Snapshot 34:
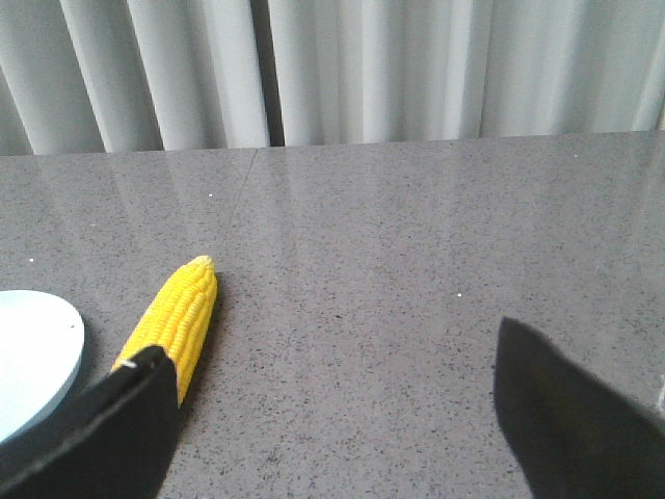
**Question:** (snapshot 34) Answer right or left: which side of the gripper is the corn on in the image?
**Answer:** left

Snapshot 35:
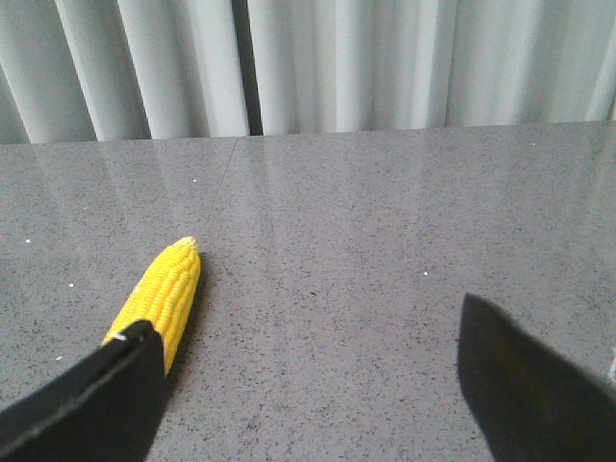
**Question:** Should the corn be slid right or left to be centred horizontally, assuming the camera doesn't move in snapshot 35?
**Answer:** right

